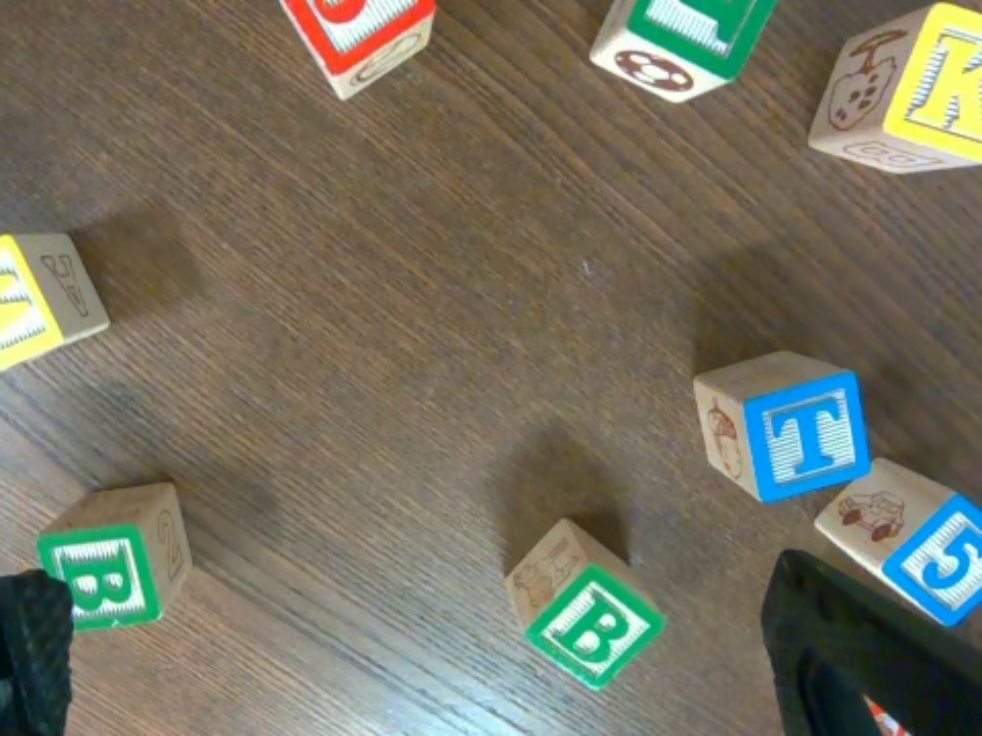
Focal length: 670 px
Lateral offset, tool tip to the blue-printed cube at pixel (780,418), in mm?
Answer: right 102
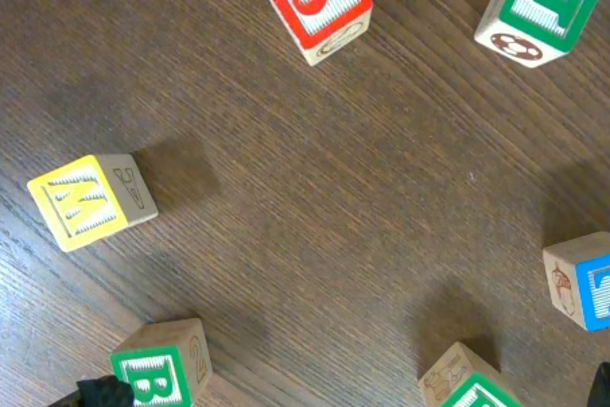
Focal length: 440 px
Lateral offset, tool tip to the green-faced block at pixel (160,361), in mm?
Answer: left 78
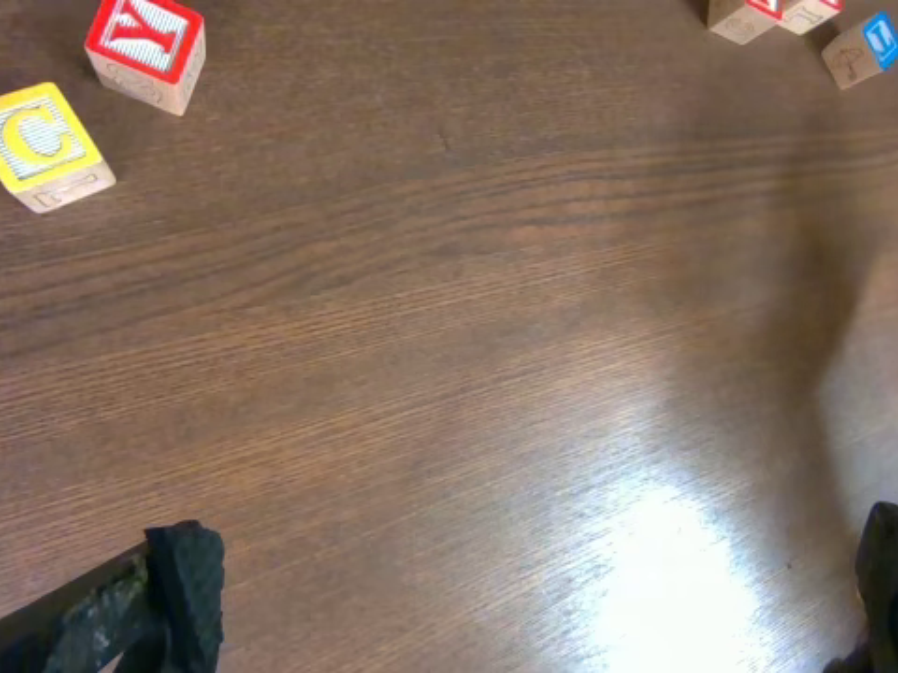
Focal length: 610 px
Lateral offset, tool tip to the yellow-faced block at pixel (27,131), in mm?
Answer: left 165
